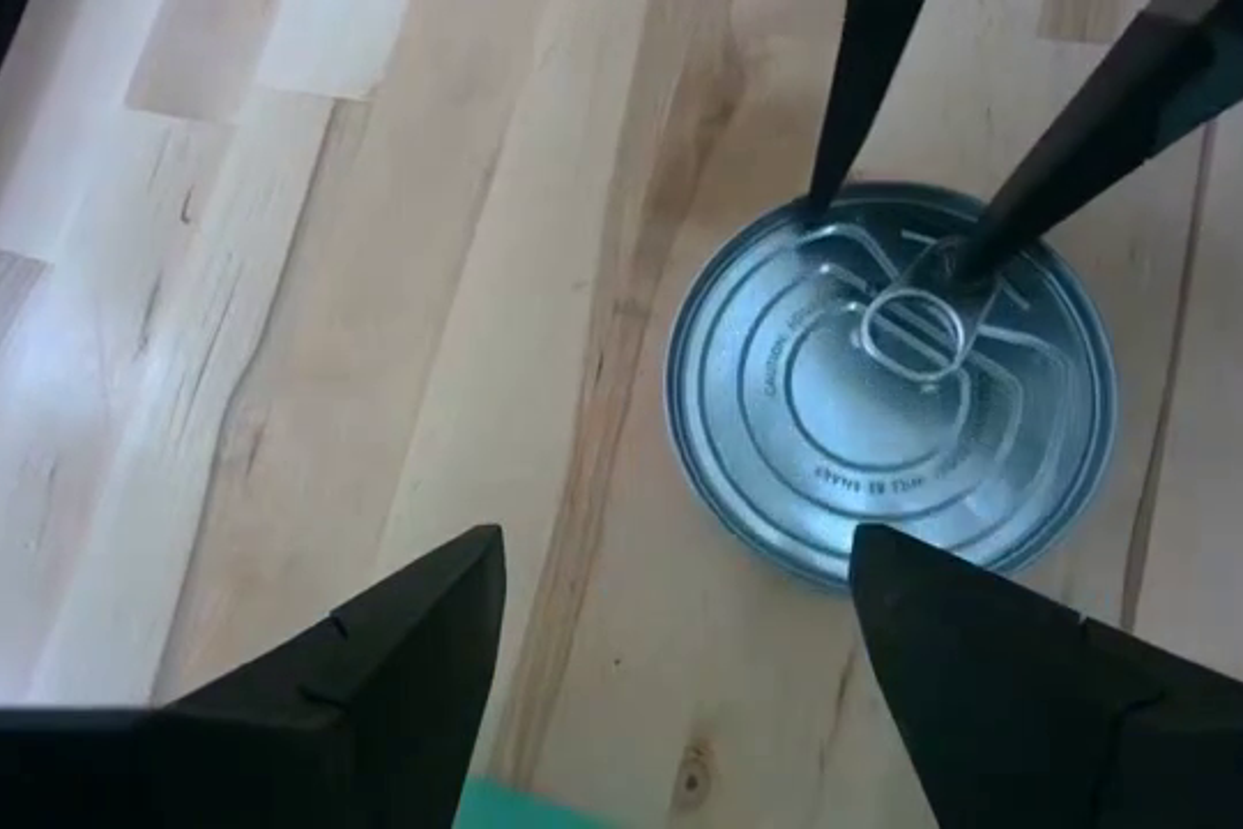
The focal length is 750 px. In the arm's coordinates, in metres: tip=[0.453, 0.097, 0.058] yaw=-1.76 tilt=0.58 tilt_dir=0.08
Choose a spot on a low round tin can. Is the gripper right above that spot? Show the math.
Low round tin can: pixel (841, 434)
Going straight down, the gripper lands at: (710, 562)
Gap right in the image ≈ 0.029 m
Gap up in the image ≈ 0.024 m
Image right, in the arm's axes = (cos(yaw), sin(yaw)) = (cos(-1.76), sin(-1.76)) = (-0.188, -0.982)
Image up, in the arm's axes = (-sin(yaw), cos(yaw)) = (0.982, -0.188)
Move = gap right × image right + gap up × image up = 0.029 × (-0.188, -0.982) + 0.024 × (0.982, -0.188) = (0.018, -0.033) m
New position = tip + move = (0.453, 0.097) + (0.018, -0.033) = (0.471, 0.064) m
Distance to move = √(0.018² + (-0.033)²) = 0.038 m
Lined up (within 0.02 m)? 0.038 ≥ 0.02, so no
